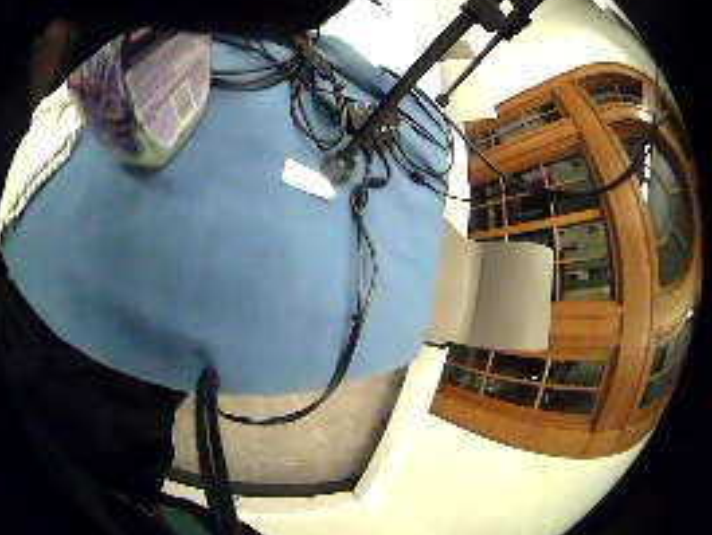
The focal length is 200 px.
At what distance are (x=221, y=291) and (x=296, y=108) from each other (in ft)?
0.693

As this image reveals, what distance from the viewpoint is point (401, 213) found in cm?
26.7

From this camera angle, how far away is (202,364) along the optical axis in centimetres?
13.7

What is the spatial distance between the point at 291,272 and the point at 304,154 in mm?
125

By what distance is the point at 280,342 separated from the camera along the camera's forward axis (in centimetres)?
17.7

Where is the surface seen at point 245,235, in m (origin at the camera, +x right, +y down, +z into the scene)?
(-0.096, -0.027, 0.160)

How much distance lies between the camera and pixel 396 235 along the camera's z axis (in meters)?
0.260

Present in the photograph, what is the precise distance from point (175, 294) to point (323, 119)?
0.240 m

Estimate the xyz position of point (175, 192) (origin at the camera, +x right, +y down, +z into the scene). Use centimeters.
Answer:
(-15.3, -6.2, 12.4)

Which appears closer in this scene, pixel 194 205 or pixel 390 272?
pixel 194 205

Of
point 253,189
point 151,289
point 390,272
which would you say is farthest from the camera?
point 390,272

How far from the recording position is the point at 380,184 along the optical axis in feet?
0.772

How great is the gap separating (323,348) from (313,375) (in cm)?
3.1

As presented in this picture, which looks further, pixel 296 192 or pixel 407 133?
pixel 407 133

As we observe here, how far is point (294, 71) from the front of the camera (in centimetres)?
16.3

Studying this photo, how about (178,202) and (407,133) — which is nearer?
(178,202)

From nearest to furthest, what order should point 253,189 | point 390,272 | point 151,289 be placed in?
1. point 151,289
2. point 253,189
3. point 390,272

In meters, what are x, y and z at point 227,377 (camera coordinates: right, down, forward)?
(-0.112, 0.103, 0.148)

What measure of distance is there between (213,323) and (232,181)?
0.128 m

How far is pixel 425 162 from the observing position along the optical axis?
0.304 metres

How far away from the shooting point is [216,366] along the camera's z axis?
0.471 feet

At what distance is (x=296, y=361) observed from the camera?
185mm

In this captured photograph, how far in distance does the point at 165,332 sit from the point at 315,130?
9.91 inches
